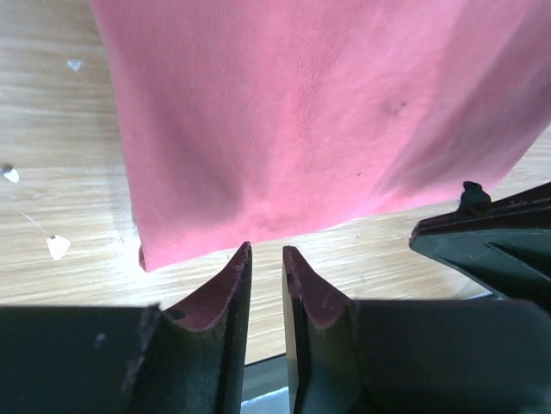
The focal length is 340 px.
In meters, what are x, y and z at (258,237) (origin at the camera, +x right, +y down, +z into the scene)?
(-0.011, 0.018, 0.214)

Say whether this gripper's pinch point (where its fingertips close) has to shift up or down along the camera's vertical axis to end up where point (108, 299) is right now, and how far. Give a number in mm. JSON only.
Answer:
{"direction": "down", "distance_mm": 36}

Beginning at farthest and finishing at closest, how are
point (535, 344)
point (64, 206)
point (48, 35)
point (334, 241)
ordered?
point (334, 241)
point (64, 206)
point (48, 35)
point (535, 344)

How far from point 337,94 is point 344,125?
0.066ft

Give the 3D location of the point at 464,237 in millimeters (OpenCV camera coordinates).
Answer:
(94, 14, 167)

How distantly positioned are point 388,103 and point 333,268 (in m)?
0.155

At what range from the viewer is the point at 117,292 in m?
0.200

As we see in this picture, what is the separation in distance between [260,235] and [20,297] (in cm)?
13.3

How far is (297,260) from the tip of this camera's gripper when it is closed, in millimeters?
31

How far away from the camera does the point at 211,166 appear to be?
6.17 inches

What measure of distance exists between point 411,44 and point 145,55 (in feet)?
0.362

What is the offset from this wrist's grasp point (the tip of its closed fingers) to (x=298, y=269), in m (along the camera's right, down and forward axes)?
(0.010, 0.001, -0.040)

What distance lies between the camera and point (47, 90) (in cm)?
11.3

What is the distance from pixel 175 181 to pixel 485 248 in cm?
15.4

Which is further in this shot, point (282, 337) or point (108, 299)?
point (282, 337)

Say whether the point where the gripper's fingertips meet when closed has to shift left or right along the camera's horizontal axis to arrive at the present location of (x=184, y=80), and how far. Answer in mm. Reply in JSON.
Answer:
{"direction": "left", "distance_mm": 29}

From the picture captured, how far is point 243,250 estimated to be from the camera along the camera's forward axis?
133 millimetres

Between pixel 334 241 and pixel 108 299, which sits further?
pixel 334 241

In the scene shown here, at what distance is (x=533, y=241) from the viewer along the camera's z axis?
15.1 centimetres

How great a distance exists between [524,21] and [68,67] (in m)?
0.203

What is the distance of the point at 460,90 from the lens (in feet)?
0.597

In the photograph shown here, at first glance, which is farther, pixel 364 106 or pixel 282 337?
pixel 282 337

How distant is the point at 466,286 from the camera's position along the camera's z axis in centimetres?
48.1

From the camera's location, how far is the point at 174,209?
0.168 m

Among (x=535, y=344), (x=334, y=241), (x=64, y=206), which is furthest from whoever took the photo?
(x=334, y=241)

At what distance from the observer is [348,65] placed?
14.2 centimetres

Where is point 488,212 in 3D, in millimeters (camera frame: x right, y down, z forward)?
(105, 2, 166)
